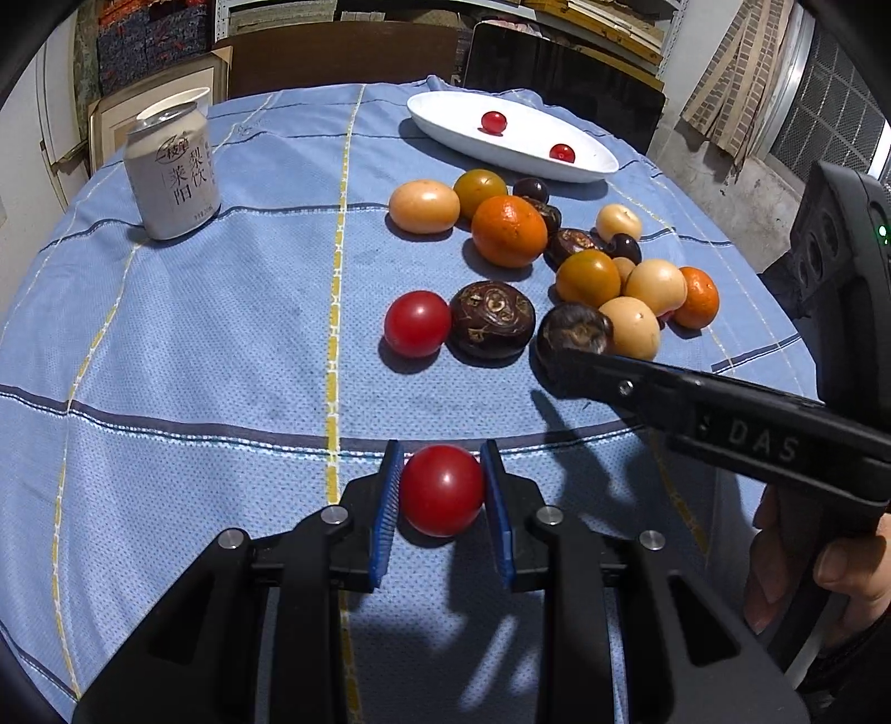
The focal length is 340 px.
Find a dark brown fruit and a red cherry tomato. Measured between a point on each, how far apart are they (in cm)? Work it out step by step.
Dark brown fruit: pixel (493, 318), depth ≈ 15.3 cm
Red cherry tomato: pixel (440, 486), depth ≈ 9.9 cm
Difference across the image ≈ 6.3 cm
Depth difference = 15.3 − 9.9 = 5.4 cm
Total distance = √(difference across the image² + depth difference²) = √(6.3² + 5.4²) = 8.3 cm
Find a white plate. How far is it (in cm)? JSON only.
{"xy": [450, 116], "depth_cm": 35.3}
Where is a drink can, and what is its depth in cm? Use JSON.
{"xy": [174, 197], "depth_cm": 15.2}
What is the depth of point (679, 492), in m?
0.14
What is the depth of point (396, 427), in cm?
13.8
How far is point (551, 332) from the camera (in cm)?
15.5
